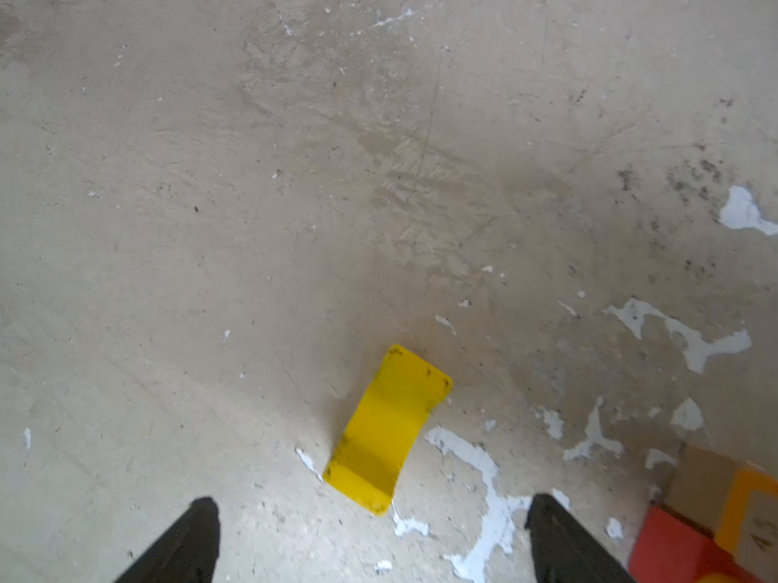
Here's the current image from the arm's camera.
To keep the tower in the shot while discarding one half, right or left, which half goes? left
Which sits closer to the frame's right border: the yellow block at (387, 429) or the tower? the tower
